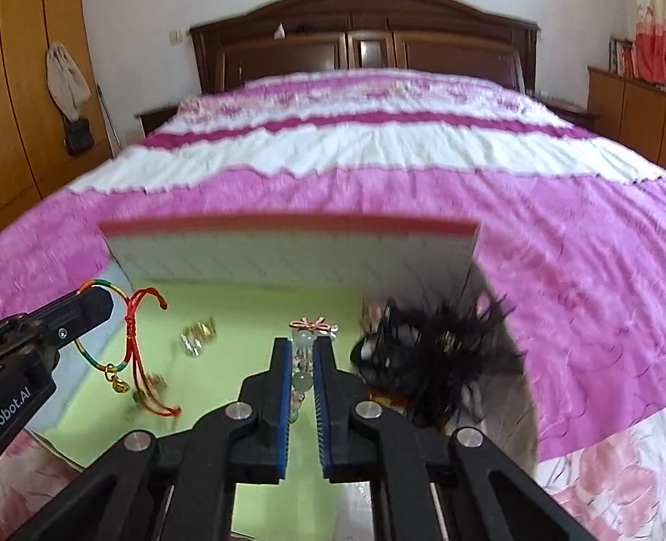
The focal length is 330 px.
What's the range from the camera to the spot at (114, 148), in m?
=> 1.928 meters
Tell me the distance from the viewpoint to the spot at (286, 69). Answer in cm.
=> 152.8 centimeters
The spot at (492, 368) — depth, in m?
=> 0.149 meters
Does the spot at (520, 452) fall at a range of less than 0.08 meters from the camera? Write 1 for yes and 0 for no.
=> 0
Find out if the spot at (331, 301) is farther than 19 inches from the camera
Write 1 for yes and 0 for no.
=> 0
